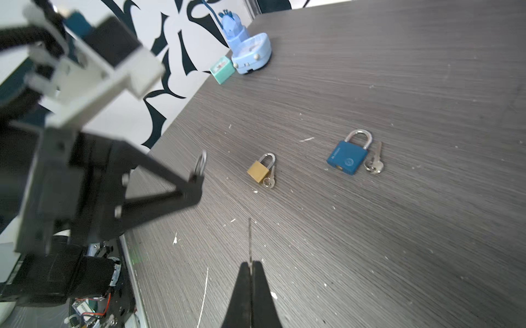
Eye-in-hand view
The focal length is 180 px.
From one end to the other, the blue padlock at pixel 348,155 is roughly 6.7 centimeters.
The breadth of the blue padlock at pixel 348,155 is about 3.6 centimeters.
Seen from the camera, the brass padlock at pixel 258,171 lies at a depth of 31.1 centimeters.
